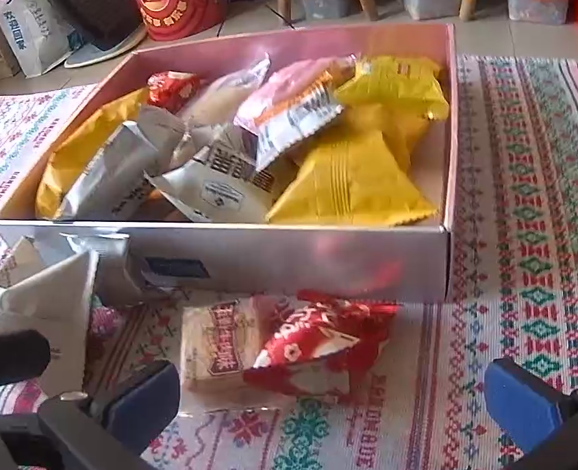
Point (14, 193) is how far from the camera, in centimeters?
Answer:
Maybe 28.1 centimeters.
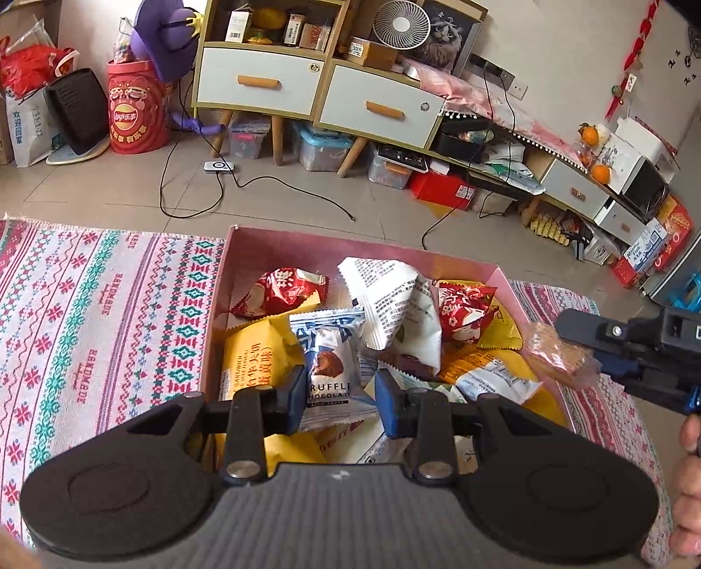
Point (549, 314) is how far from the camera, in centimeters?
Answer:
Maybe 35.9 centimeters.
